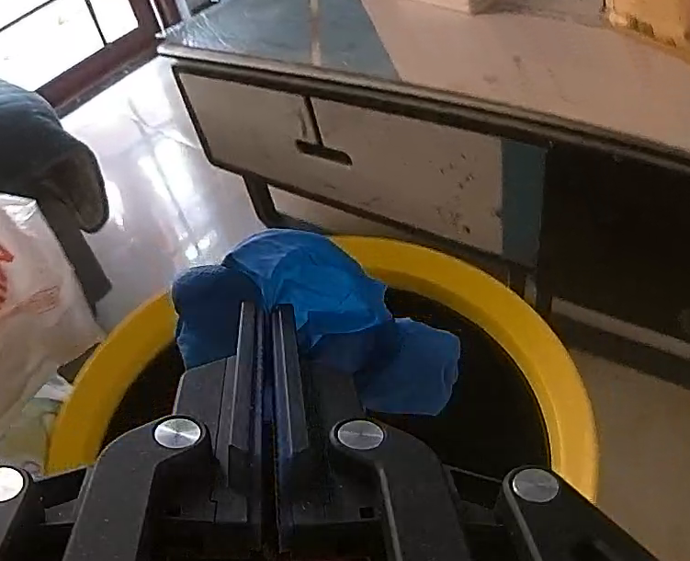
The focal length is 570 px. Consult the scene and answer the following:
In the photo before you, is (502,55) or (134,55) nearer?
(502,55)

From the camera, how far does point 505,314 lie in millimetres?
303

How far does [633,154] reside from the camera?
50.6cm

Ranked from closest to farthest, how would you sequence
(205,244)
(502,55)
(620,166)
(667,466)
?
(620,166) → (502,55) → (667,466) → (205,244)

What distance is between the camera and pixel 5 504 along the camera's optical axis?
0.203 feet

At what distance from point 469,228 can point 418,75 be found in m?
0.231

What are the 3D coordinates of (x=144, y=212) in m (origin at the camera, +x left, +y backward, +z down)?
(0.495, -1.331, -0.161)

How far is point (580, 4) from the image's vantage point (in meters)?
0.697

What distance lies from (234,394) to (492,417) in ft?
0.860

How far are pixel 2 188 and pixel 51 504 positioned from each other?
2.927ft

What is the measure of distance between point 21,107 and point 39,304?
85.5cm

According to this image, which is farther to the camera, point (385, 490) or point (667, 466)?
point (667, 466)

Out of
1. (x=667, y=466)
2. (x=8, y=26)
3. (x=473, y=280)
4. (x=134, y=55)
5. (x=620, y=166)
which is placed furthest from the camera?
(x=134, y=55)

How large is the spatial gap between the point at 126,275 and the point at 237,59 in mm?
614

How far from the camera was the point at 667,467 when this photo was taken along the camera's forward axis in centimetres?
70.4

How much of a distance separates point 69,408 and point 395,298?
0.663ft

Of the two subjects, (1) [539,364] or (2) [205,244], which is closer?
(1) [539,364]

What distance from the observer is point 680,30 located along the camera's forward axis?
1.743 ft

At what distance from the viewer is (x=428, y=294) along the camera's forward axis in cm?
33.3

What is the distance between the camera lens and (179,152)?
1.475 m

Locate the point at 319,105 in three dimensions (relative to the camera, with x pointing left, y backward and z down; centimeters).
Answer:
(3.3, -75.2, -24.1)

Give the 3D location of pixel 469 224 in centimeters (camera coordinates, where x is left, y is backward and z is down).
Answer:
(-17.3, -76.8, -7.3)

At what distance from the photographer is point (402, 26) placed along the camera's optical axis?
74.0 cm
